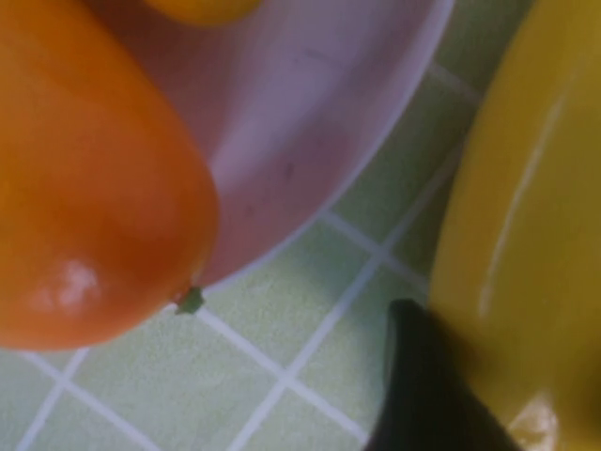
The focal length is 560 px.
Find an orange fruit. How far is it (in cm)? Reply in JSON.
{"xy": [85, 188], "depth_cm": 9.4}
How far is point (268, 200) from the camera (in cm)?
13.3
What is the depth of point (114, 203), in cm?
9.6
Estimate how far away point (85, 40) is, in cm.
9.7
